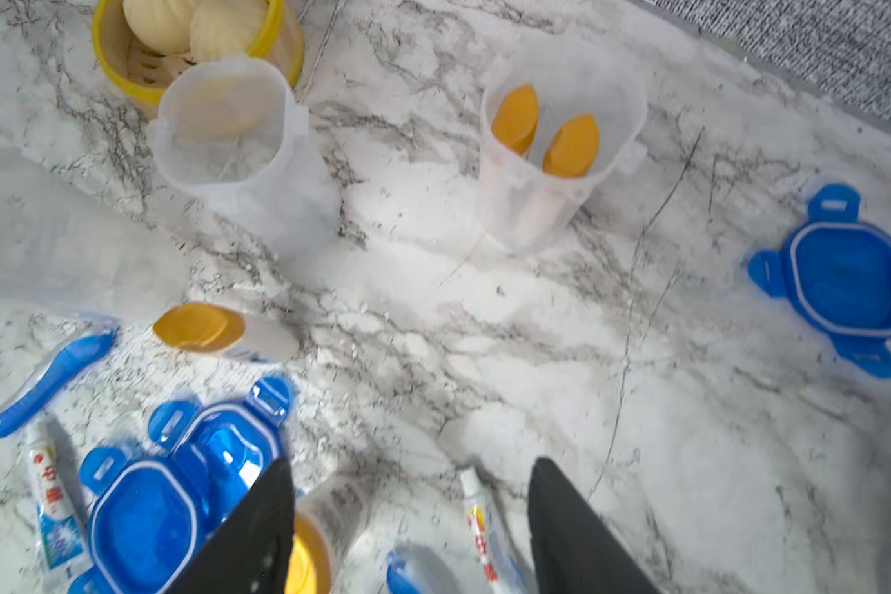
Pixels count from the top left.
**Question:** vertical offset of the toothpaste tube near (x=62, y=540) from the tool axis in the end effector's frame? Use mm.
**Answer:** The TCP, moving up or down in gripper coordinates to center on the toothpaste tube near (x=62, y=540), needs to go 217 millimeters down.

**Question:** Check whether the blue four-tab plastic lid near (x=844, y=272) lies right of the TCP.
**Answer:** Yes

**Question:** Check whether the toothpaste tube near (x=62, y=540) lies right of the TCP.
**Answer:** No

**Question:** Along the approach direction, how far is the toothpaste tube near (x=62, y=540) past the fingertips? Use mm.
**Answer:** The along-axis distance from the fingertips to the toothpaste tube near (x=62, y=540) works out to 115 millimeters.

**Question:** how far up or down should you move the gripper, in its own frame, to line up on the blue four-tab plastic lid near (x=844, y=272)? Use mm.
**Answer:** The TCP, moving up or down in gripper coordinates to center on the blue four-tab plastic lid near (x=844, y=272), needs to go 72 millimeters down.

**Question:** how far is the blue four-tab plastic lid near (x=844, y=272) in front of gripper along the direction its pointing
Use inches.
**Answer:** The approach depth from the fingertips to the blue four-tab plastic lid near (x=844, y=272) is about 8.3 inches.

